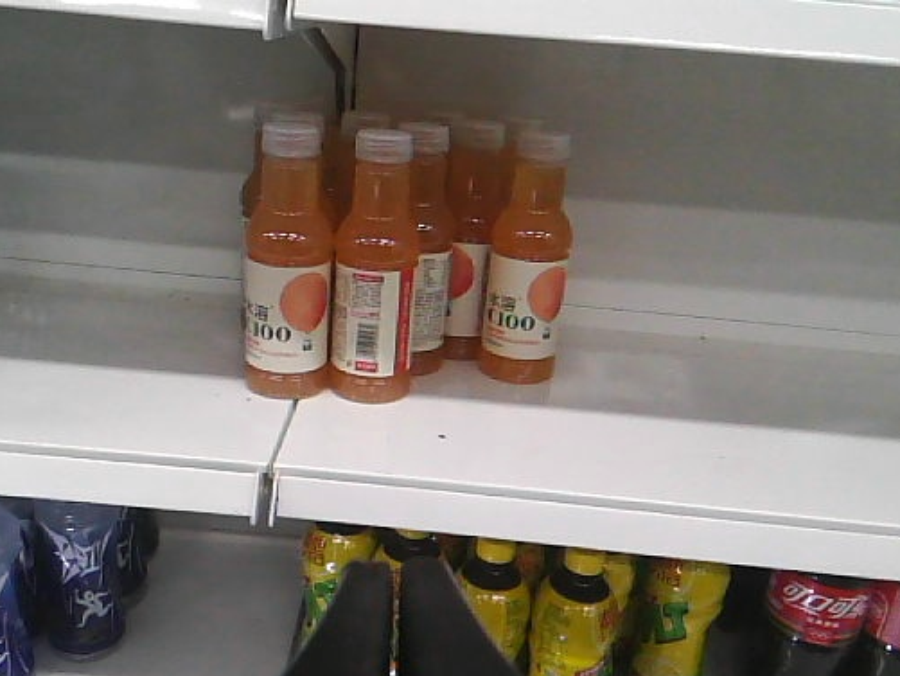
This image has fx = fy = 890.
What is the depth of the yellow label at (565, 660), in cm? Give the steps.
True span ≈ 5.7 cm
Opposite edges: (531, 653), (603, 668)
Span in the image = √((603 - 531)² + (668 - 653)²) = 74 px
Depth = focal length · true span / span in the image = 890 · 5.7 / 74 = 68.6 cm
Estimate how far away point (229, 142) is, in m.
0.840
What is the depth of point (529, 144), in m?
0.678
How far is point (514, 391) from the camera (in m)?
0.723
